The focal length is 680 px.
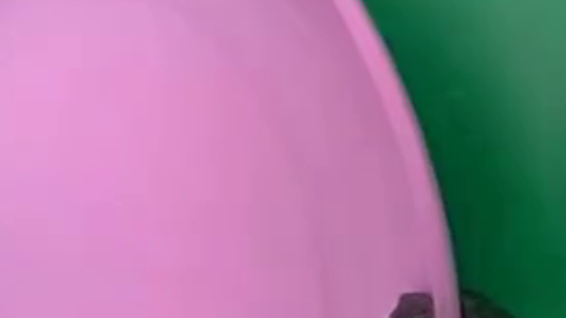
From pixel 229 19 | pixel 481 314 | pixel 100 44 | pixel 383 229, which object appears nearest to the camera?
pixel 481 314

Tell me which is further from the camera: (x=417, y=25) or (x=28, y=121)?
(x=28, y=121)

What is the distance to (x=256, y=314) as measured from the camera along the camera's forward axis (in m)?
0.149

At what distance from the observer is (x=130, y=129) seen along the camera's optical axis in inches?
6.42

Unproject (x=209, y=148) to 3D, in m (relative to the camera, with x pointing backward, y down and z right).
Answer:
(-0.152, -0.002, -0.016)

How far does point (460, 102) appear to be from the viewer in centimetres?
13.9

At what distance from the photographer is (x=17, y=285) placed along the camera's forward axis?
0.183m

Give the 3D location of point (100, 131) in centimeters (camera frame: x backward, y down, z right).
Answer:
(-16.7, -0.6, -4.2)

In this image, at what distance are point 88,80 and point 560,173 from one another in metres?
0.109

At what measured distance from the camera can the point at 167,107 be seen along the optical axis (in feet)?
0.515

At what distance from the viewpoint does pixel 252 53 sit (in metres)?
0.141

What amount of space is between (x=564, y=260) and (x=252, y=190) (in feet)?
0.219

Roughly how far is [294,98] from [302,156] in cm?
1.2

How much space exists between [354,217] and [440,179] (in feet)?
0.080

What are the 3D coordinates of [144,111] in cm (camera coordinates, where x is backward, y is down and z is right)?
(-16.1, -1.0, -3.1)

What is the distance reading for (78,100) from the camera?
0.556ft

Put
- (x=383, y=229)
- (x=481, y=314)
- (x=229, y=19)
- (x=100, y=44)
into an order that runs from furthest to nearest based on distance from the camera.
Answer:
1. (x=100, y=44)
2. (x=229, y=19)
3. (x=383, y=229)
4. (x=481, y=314)

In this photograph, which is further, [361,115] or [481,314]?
[361,115]

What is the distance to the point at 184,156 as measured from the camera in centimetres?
15.6

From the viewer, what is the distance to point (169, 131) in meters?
0.157

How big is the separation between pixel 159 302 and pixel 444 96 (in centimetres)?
8.2

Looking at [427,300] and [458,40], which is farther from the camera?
[458,40]

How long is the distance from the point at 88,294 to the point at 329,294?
0.225ft
